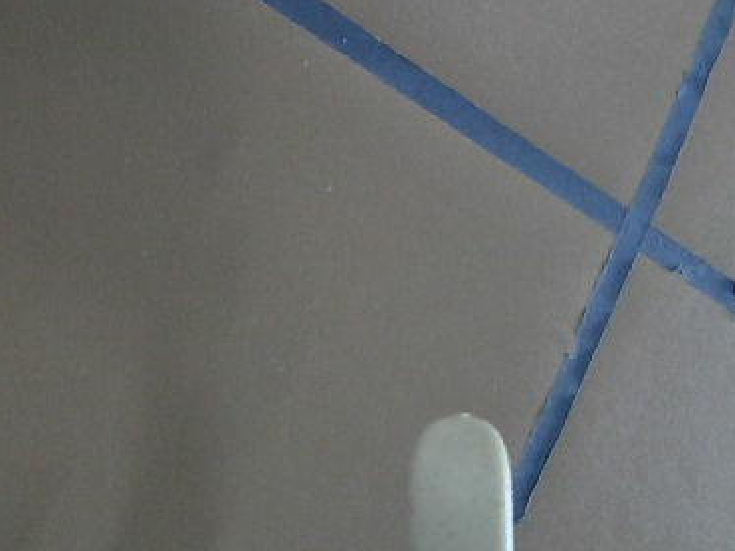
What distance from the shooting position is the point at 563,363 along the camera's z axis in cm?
28.7

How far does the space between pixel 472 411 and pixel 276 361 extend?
6.3cm

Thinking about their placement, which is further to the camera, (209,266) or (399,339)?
(399,339)

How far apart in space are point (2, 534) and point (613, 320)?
18.5 centimetres

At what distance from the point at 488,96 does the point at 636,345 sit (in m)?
0.10

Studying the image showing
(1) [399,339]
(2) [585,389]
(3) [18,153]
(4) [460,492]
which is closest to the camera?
(4) [460,492]

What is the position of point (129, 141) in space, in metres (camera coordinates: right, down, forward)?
(-0.060, -0.034, 0.232)

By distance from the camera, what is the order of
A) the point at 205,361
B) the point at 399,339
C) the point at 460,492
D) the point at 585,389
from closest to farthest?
the point at 460,492, the point at 205,361, the point at 399,339, the point at 585,389

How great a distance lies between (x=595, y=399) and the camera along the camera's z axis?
292mm

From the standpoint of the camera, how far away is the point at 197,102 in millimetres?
238

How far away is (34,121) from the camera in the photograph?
22.3cm

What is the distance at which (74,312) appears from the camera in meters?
0.23

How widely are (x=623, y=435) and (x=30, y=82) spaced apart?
0.20 meters

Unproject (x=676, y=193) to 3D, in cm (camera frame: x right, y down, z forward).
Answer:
(10.2, -2.7, 30.2)

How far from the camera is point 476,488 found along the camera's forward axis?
158 mm

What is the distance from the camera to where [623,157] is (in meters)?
0.29

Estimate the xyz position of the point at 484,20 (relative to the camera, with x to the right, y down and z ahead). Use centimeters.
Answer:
(3.5, -7.6, 27.0)

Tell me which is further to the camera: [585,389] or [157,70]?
[585,389]

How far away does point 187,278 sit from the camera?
0.24 meters

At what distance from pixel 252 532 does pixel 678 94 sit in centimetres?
19.2

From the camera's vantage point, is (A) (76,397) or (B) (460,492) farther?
(A) (76,397)

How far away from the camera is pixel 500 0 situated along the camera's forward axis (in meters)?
0.27

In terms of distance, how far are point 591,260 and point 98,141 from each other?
0.502 ft
